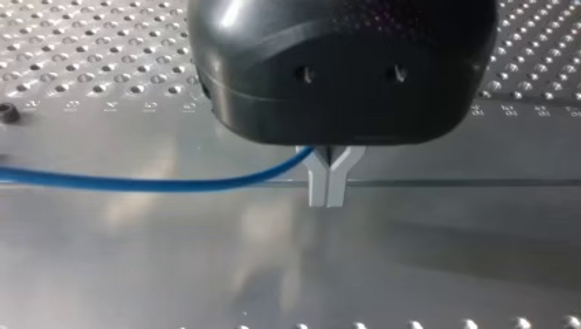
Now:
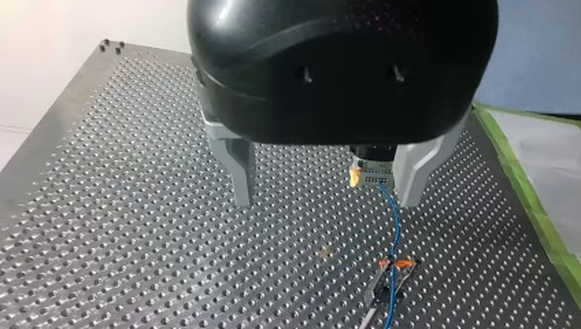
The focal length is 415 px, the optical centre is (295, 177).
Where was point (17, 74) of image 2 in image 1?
out of view
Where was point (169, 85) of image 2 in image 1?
out of view
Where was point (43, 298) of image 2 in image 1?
out of view
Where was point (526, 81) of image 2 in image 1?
out of view
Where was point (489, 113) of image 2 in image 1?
out of view
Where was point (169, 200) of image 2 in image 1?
out of view
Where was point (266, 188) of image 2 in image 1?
out of view
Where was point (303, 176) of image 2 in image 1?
out of view
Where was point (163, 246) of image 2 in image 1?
out of view
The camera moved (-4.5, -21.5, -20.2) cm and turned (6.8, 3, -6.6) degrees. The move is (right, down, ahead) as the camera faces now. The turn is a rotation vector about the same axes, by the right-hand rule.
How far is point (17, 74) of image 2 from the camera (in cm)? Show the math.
Match in image 1: out of view, so can't triangulate
Estimated depth ≈ 140.4 cm
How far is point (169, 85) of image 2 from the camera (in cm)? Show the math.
Match in image 1: out of view, so can't triangulate
Estimated depth ≈ 78.7 cm
